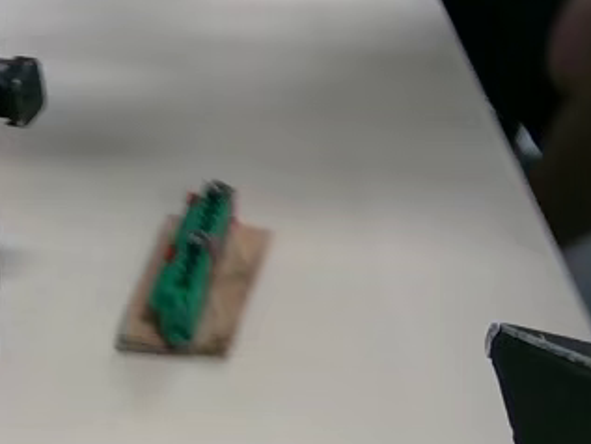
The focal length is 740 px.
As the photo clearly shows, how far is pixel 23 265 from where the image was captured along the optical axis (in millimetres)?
196

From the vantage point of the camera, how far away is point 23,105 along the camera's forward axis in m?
0.15

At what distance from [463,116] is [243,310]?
0.12m

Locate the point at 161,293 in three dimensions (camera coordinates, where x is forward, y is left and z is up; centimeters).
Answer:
(16.8, 3.1, -1.6)

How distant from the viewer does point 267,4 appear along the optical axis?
1.099 feet

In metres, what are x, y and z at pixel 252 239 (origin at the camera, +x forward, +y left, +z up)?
(0.199, 0.012, -0.005)

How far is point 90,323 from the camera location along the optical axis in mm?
182

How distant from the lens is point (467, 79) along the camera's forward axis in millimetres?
288

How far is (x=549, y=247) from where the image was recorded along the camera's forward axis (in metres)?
0.21

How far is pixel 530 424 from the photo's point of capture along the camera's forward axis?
0.313 ft

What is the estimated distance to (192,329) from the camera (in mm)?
166

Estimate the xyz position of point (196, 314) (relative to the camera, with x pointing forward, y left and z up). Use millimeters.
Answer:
(169, 23, -21)

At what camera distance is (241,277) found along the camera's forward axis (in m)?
0.19

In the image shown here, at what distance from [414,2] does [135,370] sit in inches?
9.09
